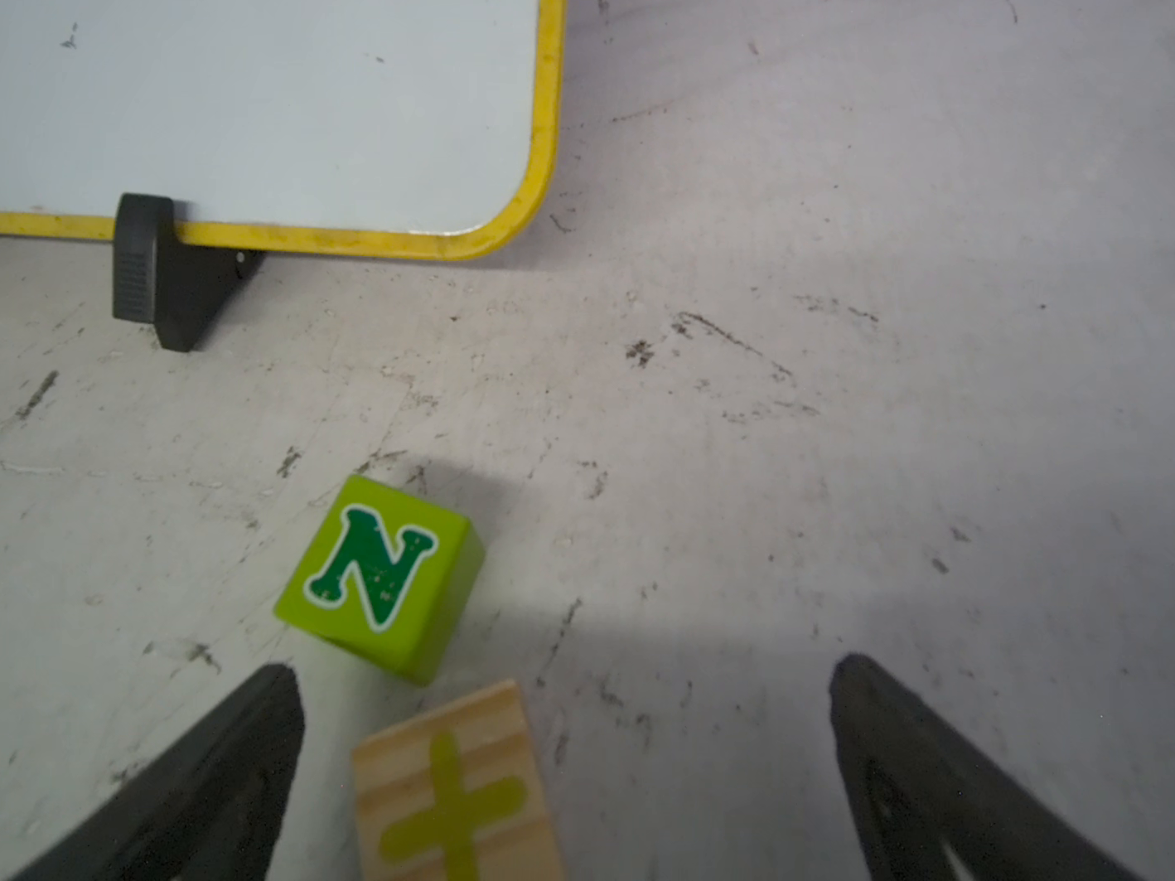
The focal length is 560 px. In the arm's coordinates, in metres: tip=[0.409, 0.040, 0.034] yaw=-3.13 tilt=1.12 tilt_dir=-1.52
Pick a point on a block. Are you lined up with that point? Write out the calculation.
Block: at (380, 585)
Going straight down, the gripper lands at: (566, 708)
Offset right in the picture ≈ -0.034 m
Offset up in the picture ≈ 0.016 m
Picture right, in the arm's axes = (cos(yaw), sin(yaw)) = (cos(-3.13), sin(-3.13)) = (-1.000, -0.012)
Picture up, in the arm's axes = (-sin(yaw), cos(yaw)) = (0.012, -1.000)
Move = offset right × picture right + offset up × picture up = -0.034 × (-1.000, -0.012) + 0.016 × (0.012, -1.000) = (0.034, -0.016) m
Goal = tip + move = (0.409, 0.040) + (0.034, -0.016) = (0.443, 0.024) m
Distance to move = √(0.034² + (-0.016)²) = 0.038 m
Lined up (within 0.02 m)? 0.038 ≥ 0.02, so no
